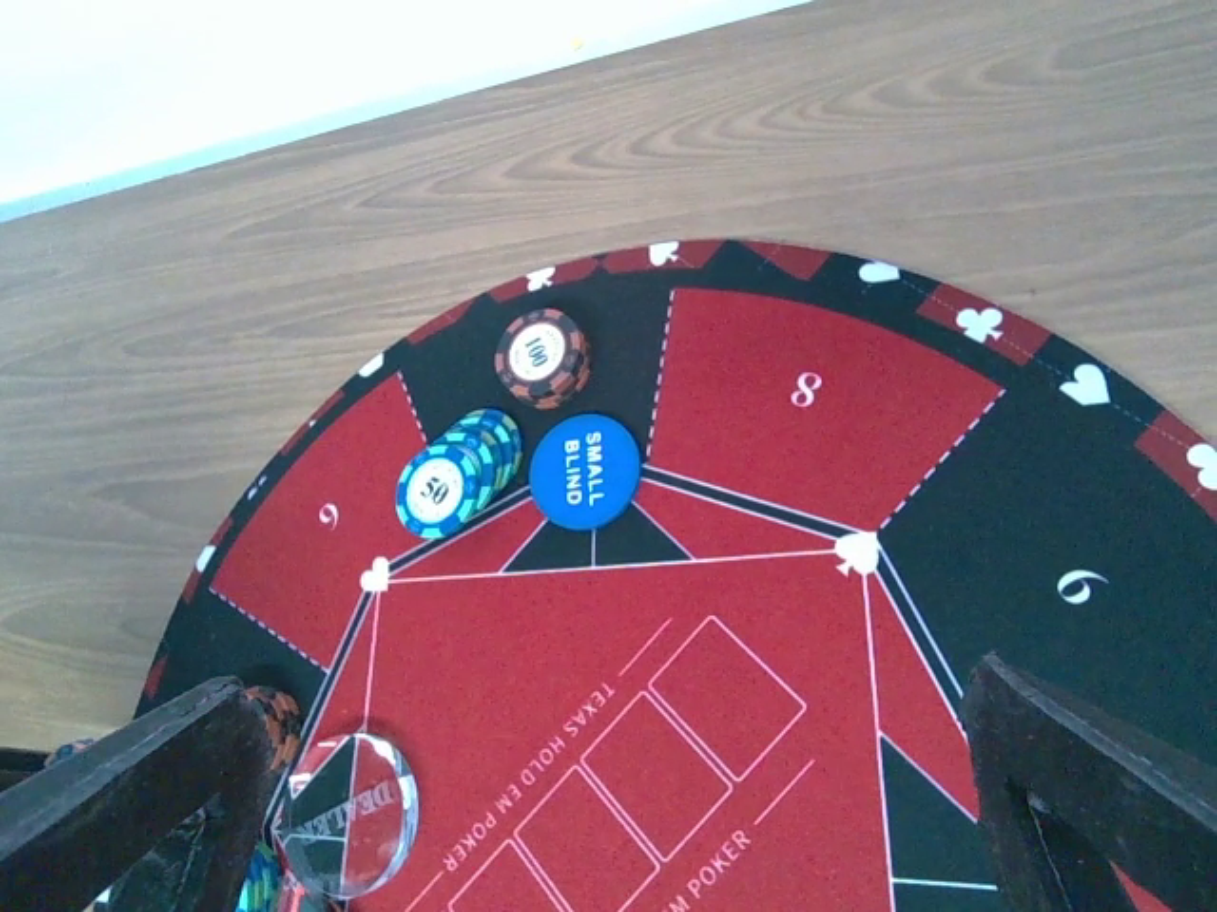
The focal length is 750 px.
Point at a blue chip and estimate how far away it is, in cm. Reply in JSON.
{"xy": [584, 470], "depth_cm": 30.3}
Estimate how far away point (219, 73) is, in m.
0.433
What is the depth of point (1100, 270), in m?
0.258
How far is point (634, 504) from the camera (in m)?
0.294
